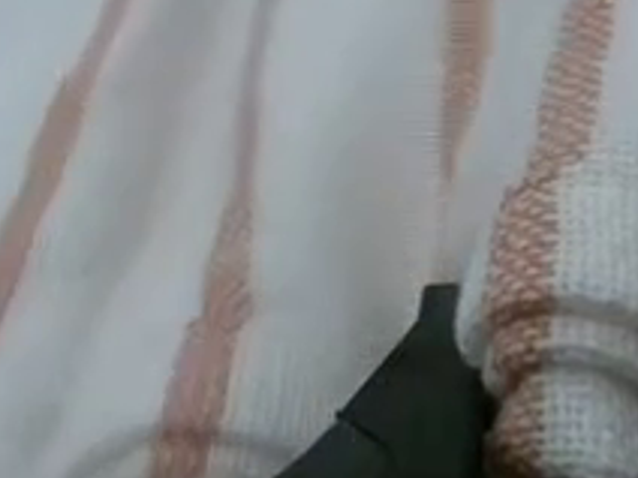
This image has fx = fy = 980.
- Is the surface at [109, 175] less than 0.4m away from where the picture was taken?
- yes
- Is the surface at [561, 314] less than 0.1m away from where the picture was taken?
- yes
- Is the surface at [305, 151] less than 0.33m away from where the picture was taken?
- yes
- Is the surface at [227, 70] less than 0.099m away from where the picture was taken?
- no
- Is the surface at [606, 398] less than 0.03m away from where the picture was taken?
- no
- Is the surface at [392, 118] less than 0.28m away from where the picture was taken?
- yes
